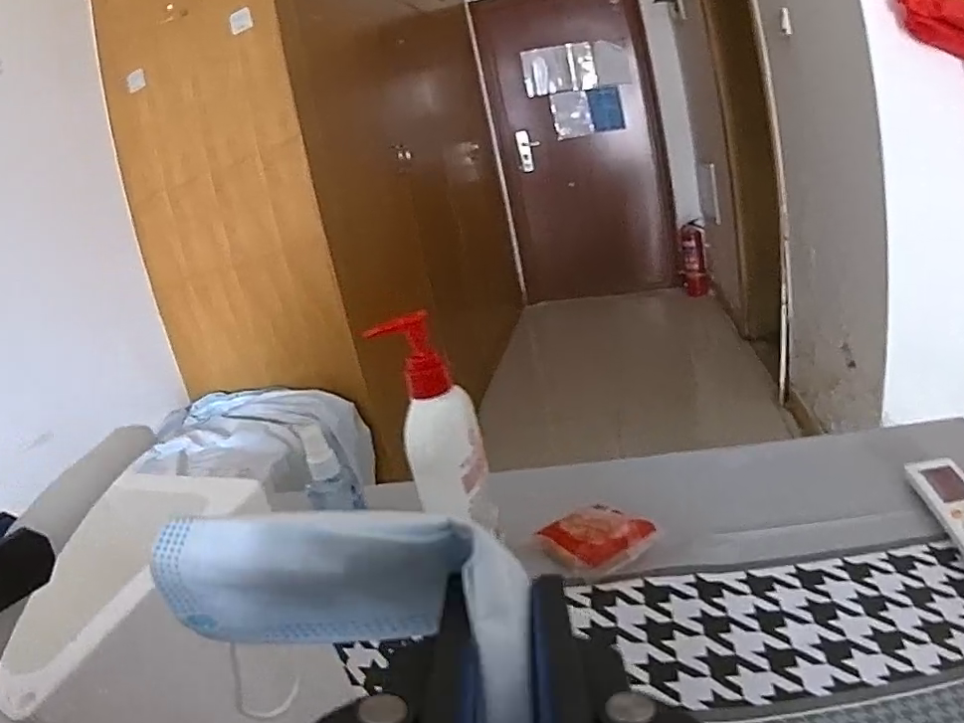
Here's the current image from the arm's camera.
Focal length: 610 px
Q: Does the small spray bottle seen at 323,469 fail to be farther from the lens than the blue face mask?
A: No.
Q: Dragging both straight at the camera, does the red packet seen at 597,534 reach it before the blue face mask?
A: No.
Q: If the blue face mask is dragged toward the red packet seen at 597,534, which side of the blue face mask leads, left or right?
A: Right.
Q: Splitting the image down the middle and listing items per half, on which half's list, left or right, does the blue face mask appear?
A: Left.
